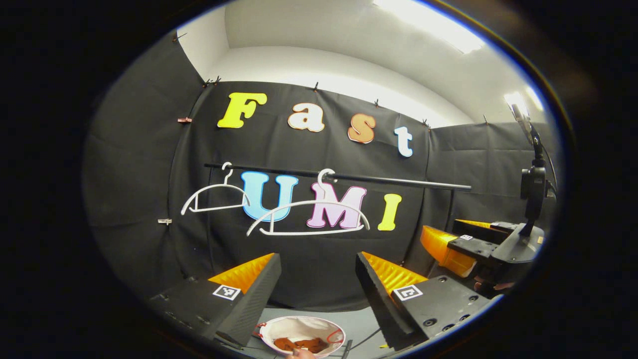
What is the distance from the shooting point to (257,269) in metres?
0.12

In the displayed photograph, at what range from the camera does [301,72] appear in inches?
49.98

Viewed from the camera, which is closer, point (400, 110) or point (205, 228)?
point (205, 228)

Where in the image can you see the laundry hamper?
[279, 330]

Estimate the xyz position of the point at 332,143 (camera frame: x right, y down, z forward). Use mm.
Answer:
(87, -284, 1007)

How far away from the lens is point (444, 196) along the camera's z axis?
889mm

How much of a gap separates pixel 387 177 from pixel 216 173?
1.10 meters

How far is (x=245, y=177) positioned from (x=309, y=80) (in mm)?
1186

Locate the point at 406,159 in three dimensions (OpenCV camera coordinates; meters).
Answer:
(0.652, -0.190, 1.044)

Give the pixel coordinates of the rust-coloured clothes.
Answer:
[300, 343]

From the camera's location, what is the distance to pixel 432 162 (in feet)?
3.30

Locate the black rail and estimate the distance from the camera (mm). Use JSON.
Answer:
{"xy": [349, 177], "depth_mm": 404}

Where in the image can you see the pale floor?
(356, 316)

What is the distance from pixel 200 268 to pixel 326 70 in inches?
95.63

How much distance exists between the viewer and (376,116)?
3.521 ft

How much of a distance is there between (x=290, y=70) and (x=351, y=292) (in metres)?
2.37

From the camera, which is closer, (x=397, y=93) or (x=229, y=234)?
(x=229, y=234)

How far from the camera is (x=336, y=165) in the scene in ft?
3.23

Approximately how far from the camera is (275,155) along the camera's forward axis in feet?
3.06

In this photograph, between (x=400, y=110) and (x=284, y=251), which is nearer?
(x=284, y=251)

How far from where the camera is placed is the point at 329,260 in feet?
2.96
